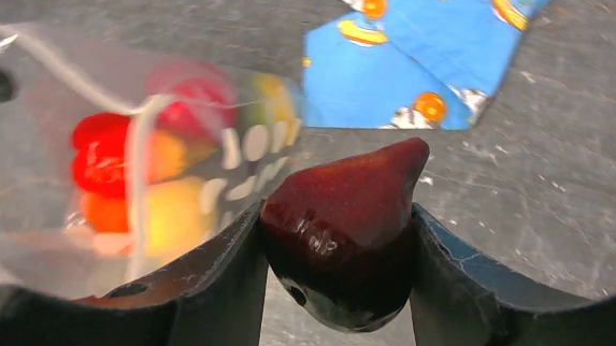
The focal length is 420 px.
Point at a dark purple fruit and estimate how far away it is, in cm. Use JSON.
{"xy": [343, 272], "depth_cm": 11.1}
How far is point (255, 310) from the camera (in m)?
0.114
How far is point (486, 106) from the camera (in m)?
0.411
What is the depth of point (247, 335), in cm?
10.5
